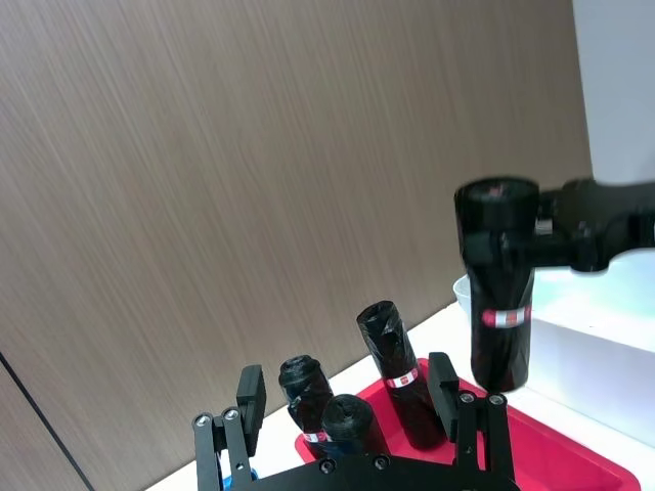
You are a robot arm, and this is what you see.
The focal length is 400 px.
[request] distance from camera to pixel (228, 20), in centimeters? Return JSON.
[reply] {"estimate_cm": 49.1}
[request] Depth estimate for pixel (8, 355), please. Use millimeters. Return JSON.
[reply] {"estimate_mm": 434}
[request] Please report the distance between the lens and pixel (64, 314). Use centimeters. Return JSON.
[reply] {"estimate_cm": 45.3}
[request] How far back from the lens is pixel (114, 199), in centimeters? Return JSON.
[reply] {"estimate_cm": 46.2}
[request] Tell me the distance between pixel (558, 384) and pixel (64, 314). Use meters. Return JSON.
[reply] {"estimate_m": 0.546}
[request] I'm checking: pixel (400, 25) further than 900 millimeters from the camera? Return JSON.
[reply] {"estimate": false}
